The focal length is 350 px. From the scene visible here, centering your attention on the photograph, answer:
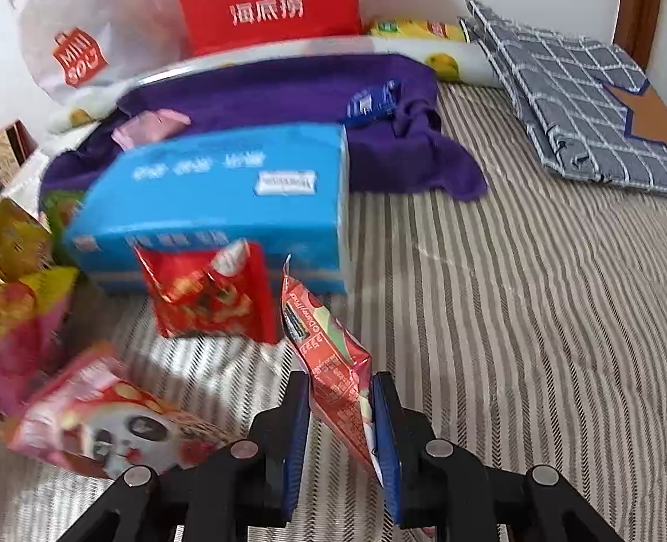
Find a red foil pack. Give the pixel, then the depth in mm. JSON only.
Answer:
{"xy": [208, 296], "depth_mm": 143}

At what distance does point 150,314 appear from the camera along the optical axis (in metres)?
0.18

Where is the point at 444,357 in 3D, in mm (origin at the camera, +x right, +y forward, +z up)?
(52, 157, -40)

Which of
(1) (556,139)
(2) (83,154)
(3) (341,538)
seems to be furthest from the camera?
(2) (83,154)

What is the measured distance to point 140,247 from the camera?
0.479 feet

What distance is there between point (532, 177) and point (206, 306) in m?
0.25

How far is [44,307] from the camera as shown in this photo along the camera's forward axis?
0.14 meters

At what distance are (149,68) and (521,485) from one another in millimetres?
550

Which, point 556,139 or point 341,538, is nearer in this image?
point 341,538

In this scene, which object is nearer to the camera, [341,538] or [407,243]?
[341,538]

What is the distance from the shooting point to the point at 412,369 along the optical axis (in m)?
0.15

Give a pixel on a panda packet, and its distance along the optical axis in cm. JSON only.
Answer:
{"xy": [116, 422], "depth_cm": 10.0}

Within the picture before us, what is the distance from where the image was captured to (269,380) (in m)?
0.15

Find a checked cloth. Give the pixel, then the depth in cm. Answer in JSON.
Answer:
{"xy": [586, 107], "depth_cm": 26.6}

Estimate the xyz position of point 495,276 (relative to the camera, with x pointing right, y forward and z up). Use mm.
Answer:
(91, 185, -2)

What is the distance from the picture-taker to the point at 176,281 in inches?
5.60

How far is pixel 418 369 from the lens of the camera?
154mm

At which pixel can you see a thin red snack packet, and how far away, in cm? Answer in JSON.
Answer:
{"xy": [331, 365], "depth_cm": 10.9}

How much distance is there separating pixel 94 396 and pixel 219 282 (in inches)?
2.79

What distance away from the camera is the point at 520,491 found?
0.198 ft

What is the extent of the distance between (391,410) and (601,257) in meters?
0.20
